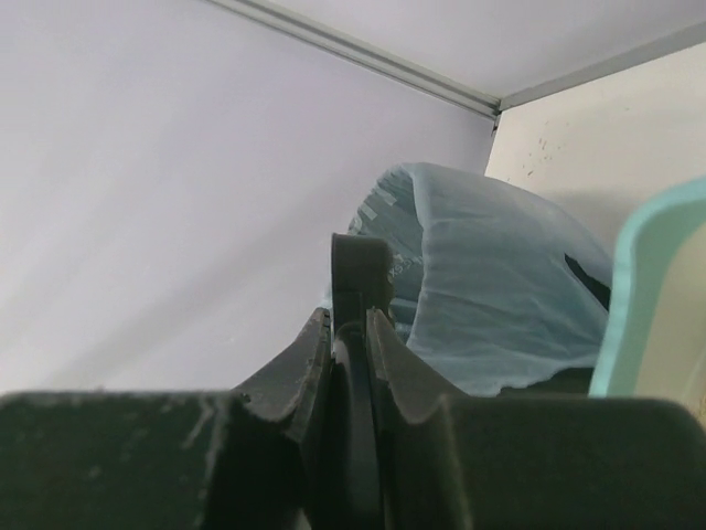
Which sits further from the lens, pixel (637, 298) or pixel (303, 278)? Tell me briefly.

pixel (303, 278)

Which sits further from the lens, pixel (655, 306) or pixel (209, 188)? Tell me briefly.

pixel (209, 188)

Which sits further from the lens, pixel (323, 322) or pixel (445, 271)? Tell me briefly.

pixel (445, 271)

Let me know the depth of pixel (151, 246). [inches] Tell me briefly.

27.3 inches from the camera.

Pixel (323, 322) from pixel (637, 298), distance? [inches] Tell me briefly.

roughly 10.2 inches

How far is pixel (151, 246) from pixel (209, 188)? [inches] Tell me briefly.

Around 5.2 inches.

